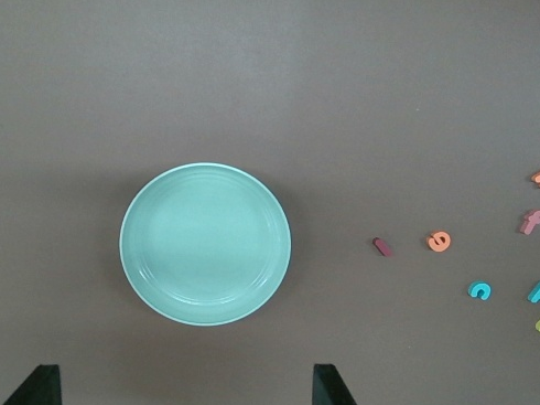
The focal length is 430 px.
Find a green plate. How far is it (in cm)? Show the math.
Pixel: (205, 243)
Endpoints: (120, 244), (290, 244)
Apparent span = 290 - 120 = 170 px
Actual span: about 19.6 cm
Depth = focal length * actual span / apparent span = 430 * 19.6 / 170 = 49.6 cm
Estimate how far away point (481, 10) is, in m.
0.463
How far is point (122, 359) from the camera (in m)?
0.555
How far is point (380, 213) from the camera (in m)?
0.515
